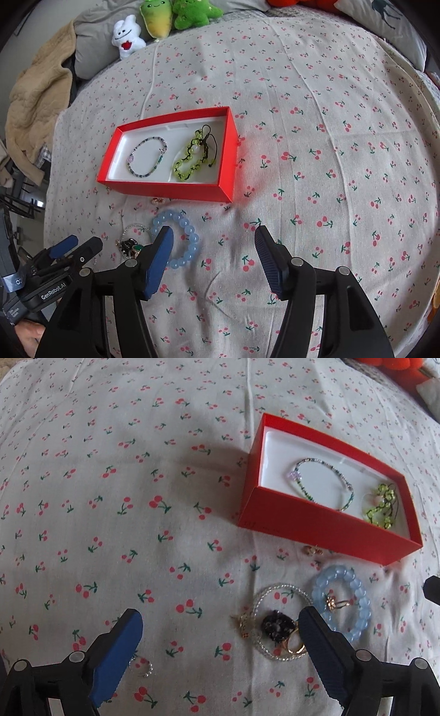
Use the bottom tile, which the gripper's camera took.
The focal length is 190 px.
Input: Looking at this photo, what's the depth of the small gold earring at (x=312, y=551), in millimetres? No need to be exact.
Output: 192
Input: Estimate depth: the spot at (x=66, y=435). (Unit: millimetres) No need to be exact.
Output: 208
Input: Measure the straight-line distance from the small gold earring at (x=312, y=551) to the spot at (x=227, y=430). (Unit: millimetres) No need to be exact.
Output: 158
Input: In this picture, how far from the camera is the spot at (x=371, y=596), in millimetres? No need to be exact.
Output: 181
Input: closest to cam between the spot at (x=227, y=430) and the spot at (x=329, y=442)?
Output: spot at (x=329, y=442)
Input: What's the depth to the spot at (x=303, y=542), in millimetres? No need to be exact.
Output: 193
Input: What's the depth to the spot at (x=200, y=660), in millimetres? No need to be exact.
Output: 143
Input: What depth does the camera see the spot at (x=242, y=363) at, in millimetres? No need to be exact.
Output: 289
